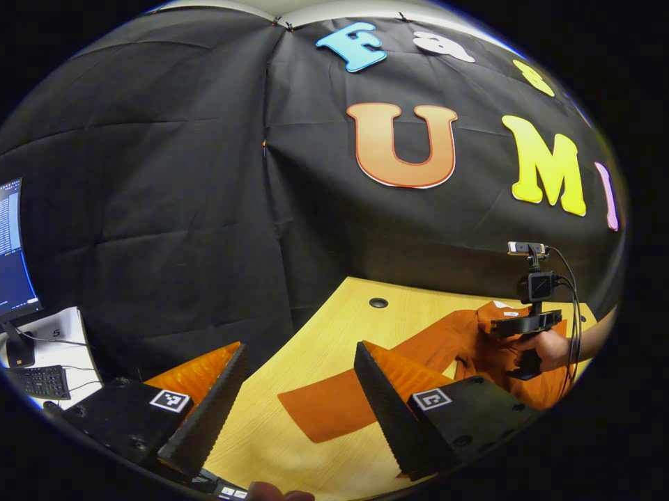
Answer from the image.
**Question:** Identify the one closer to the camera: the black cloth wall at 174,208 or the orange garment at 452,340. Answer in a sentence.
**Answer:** Looking at the black cloth wall at 174,208 and the orange garment at 452,340, the camera sits closer to the orange garment.

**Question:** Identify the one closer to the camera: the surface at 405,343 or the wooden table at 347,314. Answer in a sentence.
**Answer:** Looking at the surface at 405,343 and the wooden table at 347,314, the camera sits closer to the surface at 405,343.

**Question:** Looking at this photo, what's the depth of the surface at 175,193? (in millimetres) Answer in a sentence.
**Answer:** Along the camera's viewing axis, the surface at 175,193 is 444 millimetres out.

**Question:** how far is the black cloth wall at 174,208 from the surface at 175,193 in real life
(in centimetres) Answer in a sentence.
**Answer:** The Euclidean distance from the surface at 175,193 to the black cloth wall at 174,208 measures 4.4 centimetres.

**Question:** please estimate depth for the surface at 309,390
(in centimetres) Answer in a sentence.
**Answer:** The depth of the surface at 309,390 is 28.2 centimetres.

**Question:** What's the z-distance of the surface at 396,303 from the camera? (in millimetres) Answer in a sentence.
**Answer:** The surface at 396,303 sits 553 millimetres from the camera.

